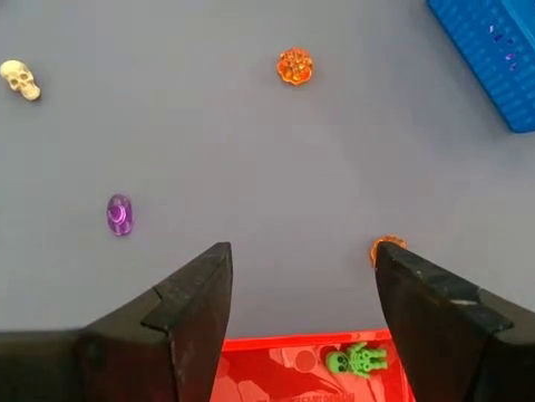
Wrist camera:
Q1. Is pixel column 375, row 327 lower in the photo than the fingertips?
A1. yes

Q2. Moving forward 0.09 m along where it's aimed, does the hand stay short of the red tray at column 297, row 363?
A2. no

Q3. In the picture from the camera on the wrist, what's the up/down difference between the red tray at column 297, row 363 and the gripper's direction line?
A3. down: 0.107 m

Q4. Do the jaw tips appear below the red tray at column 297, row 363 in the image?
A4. no

